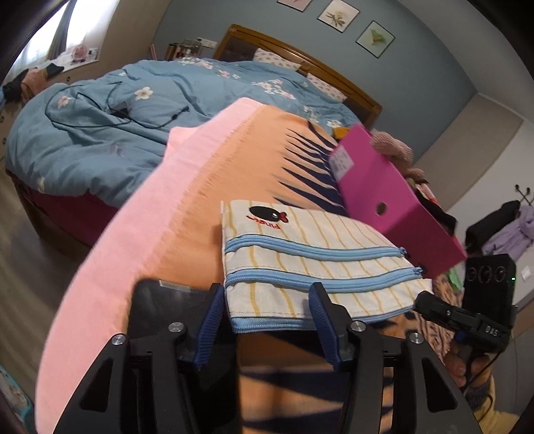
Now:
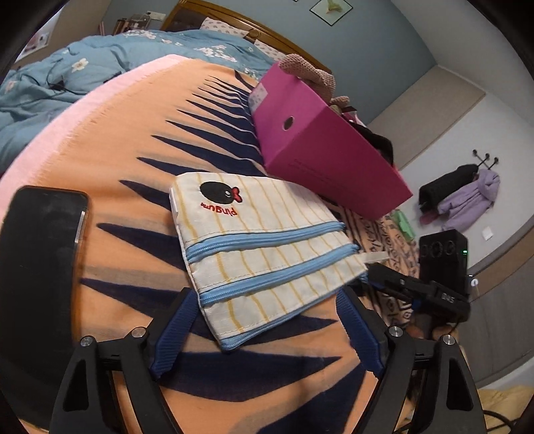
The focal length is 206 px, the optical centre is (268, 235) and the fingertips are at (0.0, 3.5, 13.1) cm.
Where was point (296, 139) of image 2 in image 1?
[391, 229]
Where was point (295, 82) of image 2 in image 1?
[384, 163]
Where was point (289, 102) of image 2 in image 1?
[379, 184]
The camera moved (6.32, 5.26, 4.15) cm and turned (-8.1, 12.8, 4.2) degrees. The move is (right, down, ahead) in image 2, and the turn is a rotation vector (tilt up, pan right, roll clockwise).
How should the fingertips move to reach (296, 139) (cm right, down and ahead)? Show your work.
Same point in image 1: (391, 229)
Lens distortion: too large to triangulate
Depth by eye ≈ 20.2 cm
Right of the camera ≈ 3.0 cm
Down from the camera ≈ -10.3 cm
Offset = (right, down, depth) - fingertips = (3.0, -10.3, 20.2) - (0.0, 3.5, 13.1) = (3.0, -13.8, 7.1) cm
If I closed now, would that point be between the fingertips? no
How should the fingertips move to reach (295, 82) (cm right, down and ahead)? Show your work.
Same point in image 1: (384, 163)
Lens distortion: too large to triangulate
Depth by eye ≈ 21.8 cm
Right of the camera ≈ 3.7 cm
Down from the camera ≈ -20.3 cm
Offset = (right, down, depth) - fingertips = (3.7, -20.3, 21.8) - (0.0, 3.5, 13.1) = (3.7, -23.8, 8.7) cm
If I closed now, would that point be between the fingertips? no
